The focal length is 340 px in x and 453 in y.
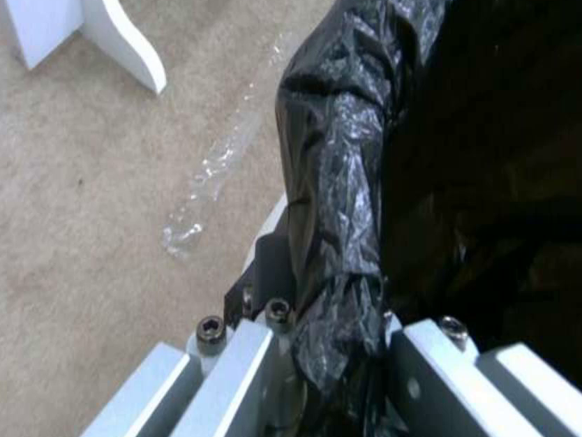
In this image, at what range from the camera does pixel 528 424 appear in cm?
6.2

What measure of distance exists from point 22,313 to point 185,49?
0.391 metres

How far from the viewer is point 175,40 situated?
584 millimetres

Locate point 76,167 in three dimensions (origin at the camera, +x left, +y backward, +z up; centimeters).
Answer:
(29.2, -44.9, 5.2)

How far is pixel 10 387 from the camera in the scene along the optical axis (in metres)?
0.343

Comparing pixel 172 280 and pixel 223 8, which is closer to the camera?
pixel 172 280

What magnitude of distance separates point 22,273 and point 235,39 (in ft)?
1.456

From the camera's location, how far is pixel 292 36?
687 millimetres

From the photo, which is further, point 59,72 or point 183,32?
point 183,32

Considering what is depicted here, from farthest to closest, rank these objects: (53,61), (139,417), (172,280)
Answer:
(53,61) > (172,280) > (139,417)

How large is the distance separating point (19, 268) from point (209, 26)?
425 millimetres

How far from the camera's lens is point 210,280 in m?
0.460

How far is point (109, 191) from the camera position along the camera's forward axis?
0.453 meters

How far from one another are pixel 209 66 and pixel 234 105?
0.071m

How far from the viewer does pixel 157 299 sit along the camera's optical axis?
427 millimetres

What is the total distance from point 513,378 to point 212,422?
0.202 ft

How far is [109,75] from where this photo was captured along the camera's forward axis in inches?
20.31

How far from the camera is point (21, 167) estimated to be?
0.424m

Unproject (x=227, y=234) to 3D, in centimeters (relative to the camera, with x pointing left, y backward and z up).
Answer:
(9.2, -49.3, -1.7)

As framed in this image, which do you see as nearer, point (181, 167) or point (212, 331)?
point (212, 331)

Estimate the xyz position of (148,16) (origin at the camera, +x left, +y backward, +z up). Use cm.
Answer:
(24.6, -58.3, 26.3)

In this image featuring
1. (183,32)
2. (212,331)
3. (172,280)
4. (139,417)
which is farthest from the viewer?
(183,32)

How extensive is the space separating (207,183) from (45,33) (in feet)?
0.860
